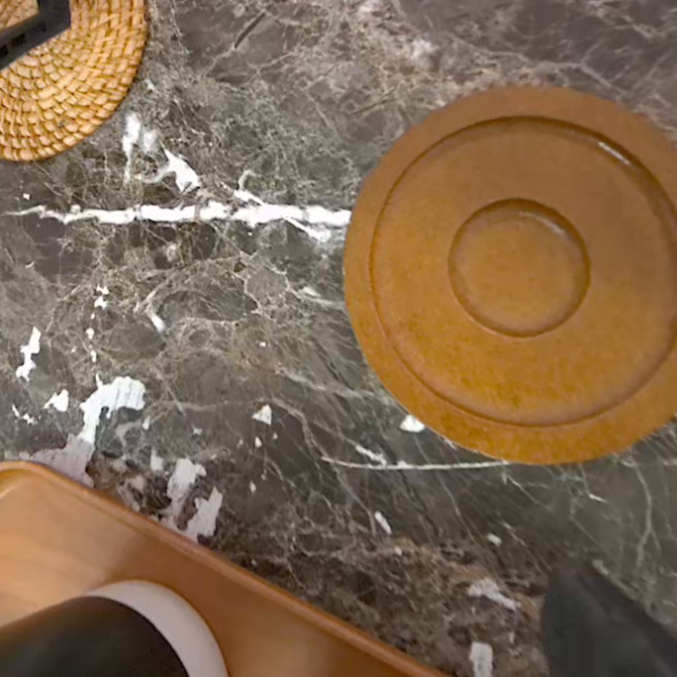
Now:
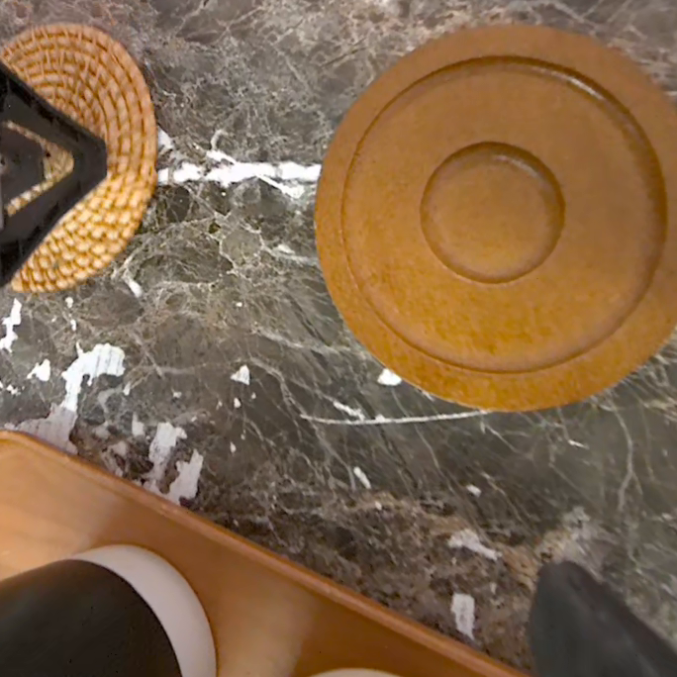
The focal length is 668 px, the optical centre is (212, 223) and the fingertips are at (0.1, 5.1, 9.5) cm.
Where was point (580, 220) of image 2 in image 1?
[606, 279]
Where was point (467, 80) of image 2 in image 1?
[497, 137]
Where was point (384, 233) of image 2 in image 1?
[412, 281]
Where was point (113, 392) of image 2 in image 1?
[132, 426]
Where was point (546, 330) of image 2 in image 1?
[571, 385]
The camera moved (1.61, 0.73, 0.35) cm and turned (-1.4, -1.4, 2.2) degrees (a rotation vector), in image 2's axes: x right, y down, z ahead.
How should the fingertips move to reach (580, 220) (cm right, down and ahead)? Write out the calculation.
In image 1: (606, 279)
Lens distortion: small
Without the rotation = (606, 279) rotated by (1.4, 1.4, -2.2) degrees = (629, 248)
Disparity in x = 629 - 580 = 49 px
Pixels from centre = 629 - 212 = 417 px
Depth = (focal length * move right - pixels from centre * move ahead) / disparity = (668 * 1.61 - 417 * 0.35) / 49 = (1075.48 - 145.95) / 49 = 929.53 / 49 = 19.0 cm
Right of the camera = (x - centre x) * depth / focal length = (580 - 212) * 19.0 / 668 = 10.5 cm
Down from the camera = (y - centre y) * depth / focal length = (220 - 223) * 19.0 / 668 = -0.1 cm
From the fingertips = (right, down, depth) - fingertips = (10.5, -0.1, 19.0) - (0.1, 5.1, 9.5) = (10.4, -5.2, 9.5) cm
Between the fingers? no
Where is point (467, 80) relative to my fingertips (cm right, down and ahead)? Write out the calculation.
In image 1: (497, 137)
Lens distortion: small
Without the rotation = (497, 137) rotated by (1.4, 1.4, -2.2) degrees = (514, 108)
Disparity in x = 514 - 467 = 47 px
Pixels from centre = 514 - 212 = 302 px
Depth = (focal length * move right - pixels from centre * move ahead) / disparity = (668 * 1.61 - 302 * 0.35) / 47 = (1075.48 - 105.7) / 47 = 969.78 / 47 = 20.6 cm
Right of the camera ≈ 7.9 cm
Down from the camera ≈ -4.1 cm
From the fingertips = (right, down, depth) - fingertips = (7.9, -4.1, 20.6) - (0.1, 5.1, 9.5) = (7.8, -9.2, 11.1) cm
Between the fingers? no
